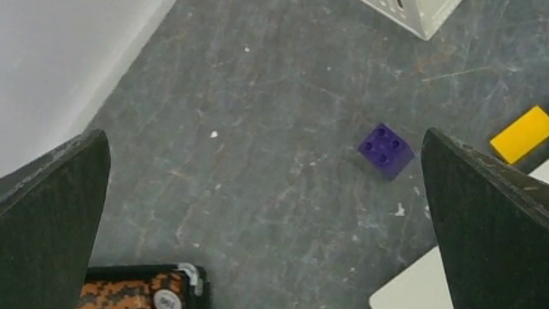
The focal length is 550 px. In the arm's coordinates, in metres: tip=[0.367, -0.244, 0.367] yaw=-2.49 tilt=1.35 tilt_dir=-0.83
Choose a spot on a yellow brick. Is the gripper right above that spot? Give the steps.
Yellow brick: pixel (528, 131)
Where the gripper would land: (422, 267)
Error right in the image: about 0.094 m
Error up in the image: about 0.105 m
Image right, in the arm's axes = (cos(yaw), sin(yaw)) = (cos(-2.49), sin(-2.49)) = (-0.795, -0.606)
Image up, in the arm's axes = (-sin(yaw), cos(yaw)) = (0.606, -0.795)
Move = error right * image right + error up * image up = 0.094 * (-0.795, -0.606) + 0.105 * (0.606, -0.795) = (-0.011, -0.140) m
Goal = tip + move = (0.367, -0.244) + (-0.011, -0.140) = (0.356, -0.384) m
Length of the move = sqrt((-0.011)^2 + (-0.140)^2) = 0.140 m
Lined up (within 0.02 m)? 0.140 >= 0.02, so no
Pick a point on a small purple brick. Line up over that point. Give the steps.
Small purple brick: pixel (383, 149)
Where the gripper would land: (422, 267)
Error right in the image: about -0.021 m
Error up in the image: about 0.096 m
Image right, in the arm's axes = (cos(yaw), sin(yaw)) = (cos(-2.49), sin(-2.49)) = (-0.795, -0.606)
Image up, in the arm's axes = (-sin(yaw), cos(yaw)) = (0.606, -0.795)
Move = error right * image right + error up * image up = -0.021 * (-0.795, -0.606) + 0.096 * (0.606, -0.795) = (0.075, -0.064) m
Goal = tip + move = (0.367, -0.244) + (0.075, -0.064) = (0.442, -0.308) m
Length of the move = sqrt(0.075^2 + (-0.064)^2) = 0.099 m
Lined up before the move (within 0.02 m)? 0.099 >= 0.02, so no
